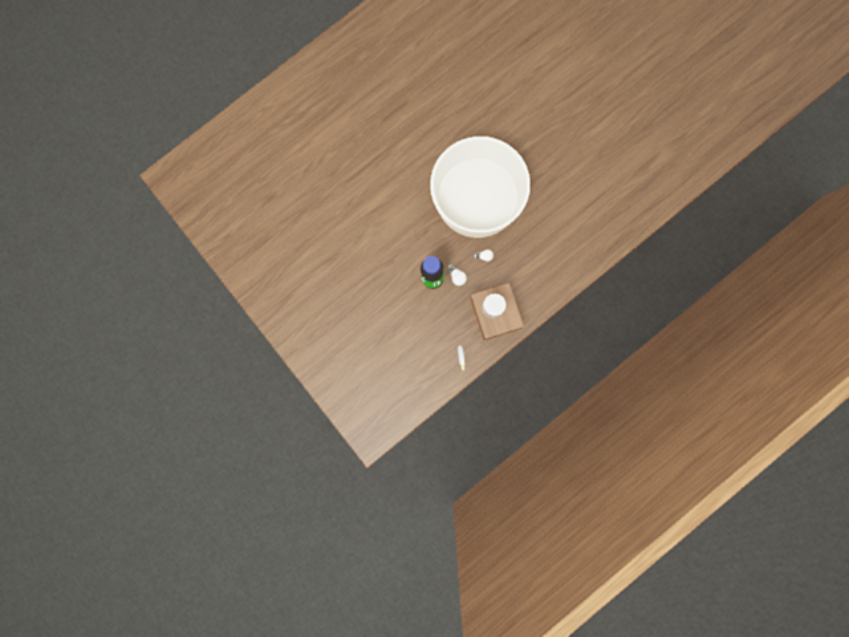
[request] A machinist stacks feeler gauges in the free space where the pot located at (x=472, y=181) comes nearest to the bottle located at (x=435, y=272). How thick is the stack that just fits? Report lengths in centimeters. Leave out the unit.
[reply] 7.4
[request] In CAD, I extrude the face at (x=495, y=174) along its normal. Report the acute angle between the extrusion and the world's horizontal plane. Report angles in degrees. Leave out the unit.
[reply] 90
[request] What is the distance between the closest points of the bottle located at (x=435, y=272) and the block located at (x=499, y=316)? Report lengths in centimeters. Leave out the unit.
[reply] 6.3
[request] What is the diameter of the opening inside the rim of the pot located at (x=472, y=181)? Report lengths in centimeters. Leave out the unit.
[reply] 18.0
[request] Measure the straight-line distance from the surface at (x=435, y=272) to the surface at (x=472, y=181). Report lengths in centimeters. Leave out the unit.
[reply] 25.5
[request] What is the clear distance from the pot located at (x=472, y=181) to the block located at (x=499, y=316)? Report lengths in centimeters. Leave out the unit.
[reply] 10.2
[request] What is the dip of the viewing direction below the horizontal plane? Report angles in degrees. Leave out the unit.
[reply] 84
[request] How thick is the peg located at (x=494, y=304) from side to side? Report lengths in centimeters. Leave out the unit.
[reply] 3.9
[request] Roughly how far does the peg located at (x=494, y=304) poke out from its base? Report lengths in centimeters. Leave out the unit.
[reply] 5.3
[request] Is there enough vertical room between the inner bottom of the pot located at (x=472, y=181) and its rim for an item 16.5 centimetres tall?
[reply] No
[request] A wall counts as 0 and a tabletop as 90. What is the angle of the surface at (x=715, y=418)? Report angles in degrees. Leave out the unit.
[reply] 0
